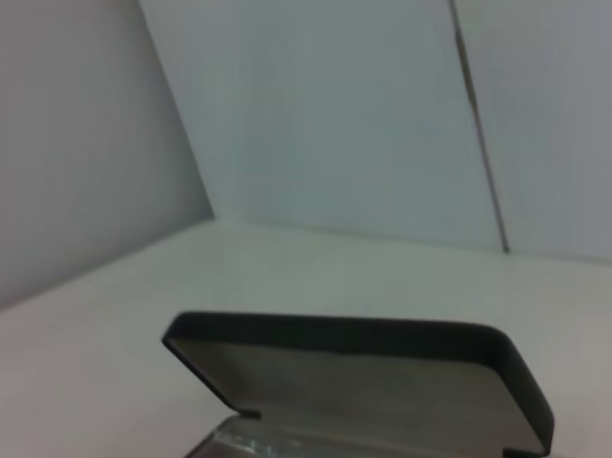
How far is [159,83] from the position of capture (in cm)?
79.7

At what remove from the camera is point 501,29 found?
44.6 cm

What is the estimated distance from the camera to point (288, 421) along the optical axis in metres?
0.35

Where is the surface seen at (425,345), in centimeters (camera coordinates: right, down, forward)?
(4.1, 4.0, 25.8)

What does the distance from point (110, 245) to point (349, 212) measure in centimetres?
28.7

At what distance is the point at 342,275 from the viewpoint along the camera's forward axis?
560 millimetres

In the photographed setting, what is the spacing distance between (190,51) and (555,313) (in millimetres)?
449

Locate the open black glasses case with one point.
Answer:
(378, 352)

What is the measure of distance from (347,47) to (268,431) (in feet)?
1.00

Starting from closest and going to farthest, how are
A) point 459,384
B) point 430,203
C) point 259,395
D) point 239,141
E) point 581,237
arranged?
point 459,384, point 259,395, point 581,237, point 430,203, point 239,141

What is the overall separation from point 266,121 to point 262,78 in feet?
0.14

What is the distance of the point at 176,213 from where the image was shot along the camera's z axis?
82.8 centimetres

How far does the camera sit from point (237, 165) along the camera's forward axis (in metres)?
0.74

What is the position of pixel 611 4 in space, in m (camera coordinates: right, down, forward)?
(0.158, -0.116, 0.390)

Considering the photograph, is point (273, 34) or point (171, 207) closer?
point (273, 34)

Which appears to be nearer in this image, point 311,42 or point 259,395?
point 259,395

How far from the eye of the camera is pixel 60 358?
21.36 inches

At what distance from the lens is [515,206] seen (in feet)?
1.62
